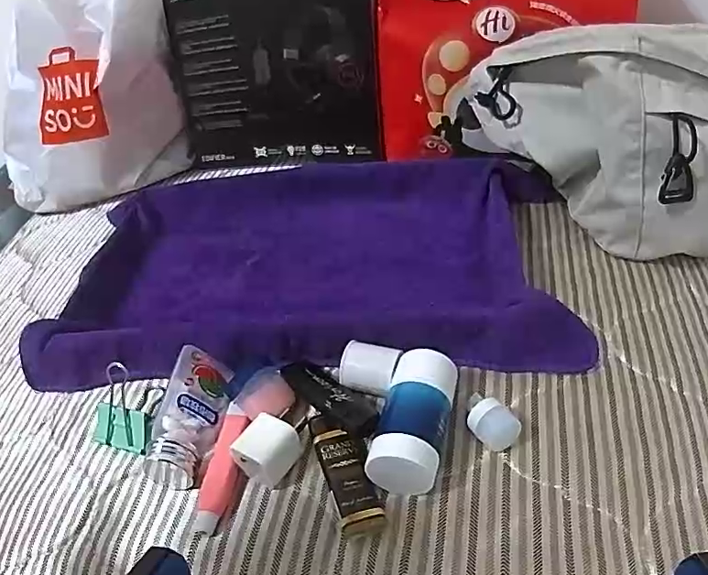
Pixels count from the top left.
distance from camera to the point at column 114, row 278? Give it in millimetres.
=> ~445 millimetres
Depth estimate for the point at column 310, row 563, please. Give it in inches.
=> ~9.9 inches
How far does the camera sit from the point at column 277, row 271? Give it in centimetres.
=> ~44.0 centimetres
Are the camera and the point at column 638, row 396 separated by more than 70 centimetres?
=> no
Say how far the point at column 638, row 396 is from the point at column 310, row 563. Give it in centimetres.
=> ~21.5 centimetres
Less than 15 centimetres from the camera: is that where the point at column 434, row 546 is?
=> no
